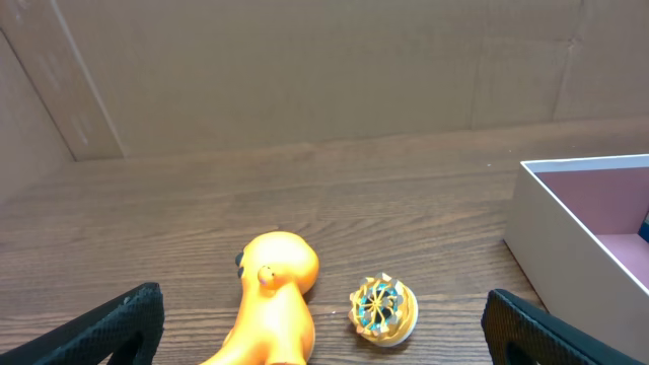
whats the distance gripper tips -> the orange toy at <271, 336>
130 mm
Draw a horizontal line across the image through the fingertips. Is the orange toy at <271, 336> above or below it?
below
